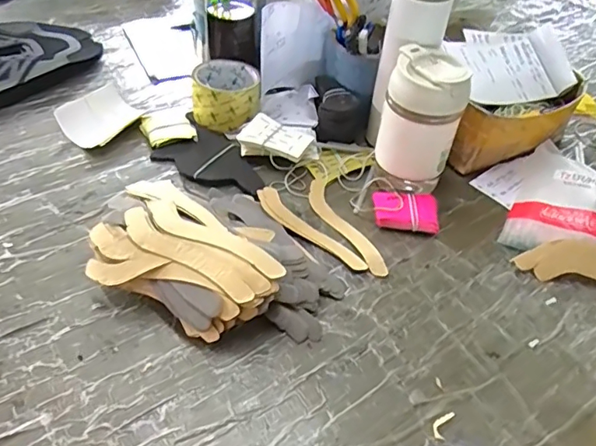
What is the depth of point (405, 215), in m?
0.574
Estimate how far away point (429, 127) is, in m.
0.543
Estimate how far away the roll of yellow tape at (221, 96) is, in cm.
69.3
